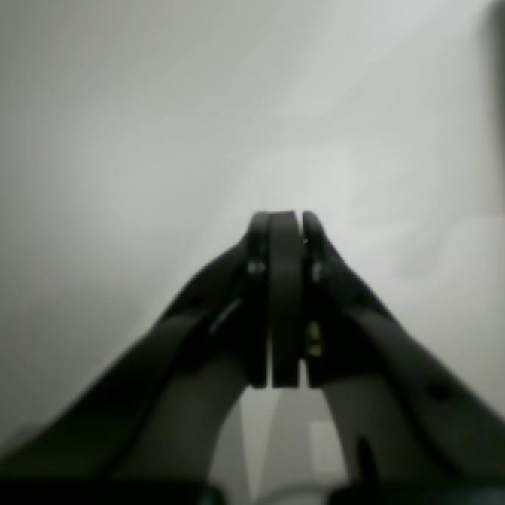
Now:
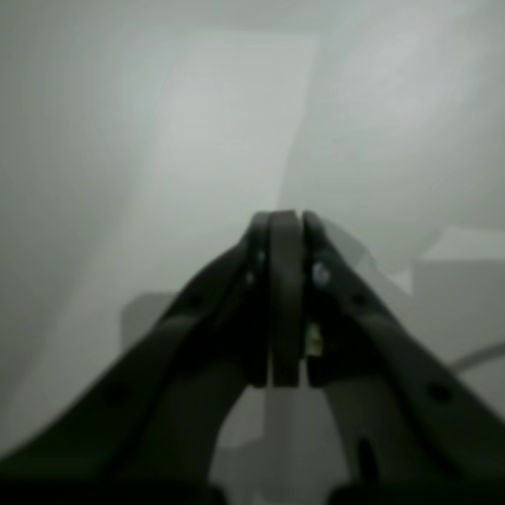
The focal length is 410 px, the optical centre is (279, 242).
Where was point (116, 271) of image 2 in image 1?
[85, 307]
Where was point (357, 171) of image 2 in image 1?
hidden
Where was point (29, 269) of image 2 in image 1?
[14, 293]
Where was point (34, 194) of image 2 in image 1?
[40, 240]
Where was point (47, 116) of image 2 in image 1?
[70, 190]
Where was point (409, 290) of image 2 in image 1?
hidden
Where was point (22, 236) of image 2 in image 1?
[18, 268]
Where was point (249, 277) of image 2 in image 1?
on the gripper
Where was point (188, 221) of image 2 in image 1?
[150, 281]
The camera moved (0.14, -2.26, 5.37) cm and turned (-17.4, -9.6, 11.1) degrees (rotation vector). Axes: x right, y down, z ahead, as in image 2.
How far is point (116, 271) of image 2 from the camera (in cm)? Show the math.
In image 1: (85, 307)
Lens distortion: small
Corrected for the turn = (85, 307) rotated by (17.4, 9.6, -11.1) degrees = (169, 209)
Shift in y = 209 − 271 = -62 px
Pixels from centre = 209 − 242 = -33 px
Depth = (focal length × move down − pixels from centre × move ahead) / shift = (410 × (-2.26) − (-33) × 5.37) / (-62) = (-926.6 − (-177.21)) / (-62) = -749.39 / (-62) = 12.1 cm
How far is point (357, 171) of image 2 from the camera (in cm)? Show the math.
In image 1: hidden, so can't triangulate
Depth ≈ 11.1 cm
